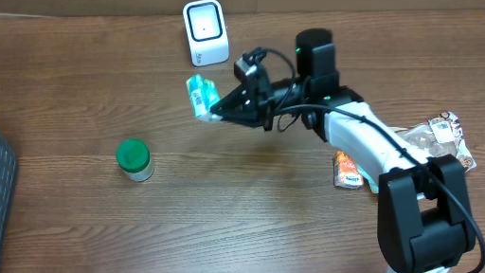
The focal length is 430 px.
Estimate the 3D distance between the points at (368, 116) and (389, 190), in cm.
16.5
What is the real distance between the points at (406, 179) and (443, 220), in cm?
7.3
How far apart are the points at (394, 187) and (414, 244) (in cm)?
7.1
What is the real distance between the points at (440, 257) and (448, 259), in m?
0.030
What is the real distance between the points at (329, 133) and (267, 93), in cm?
11.8
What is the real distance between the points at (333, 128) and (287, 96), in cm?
11.7
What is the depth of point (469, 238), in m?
0.496
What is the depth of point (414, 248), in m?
0.489
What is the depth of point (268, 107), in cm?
69.6
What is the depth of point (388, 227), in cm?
50.9
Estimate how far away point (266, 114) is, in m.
0.715
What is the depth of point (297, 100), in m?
0.723
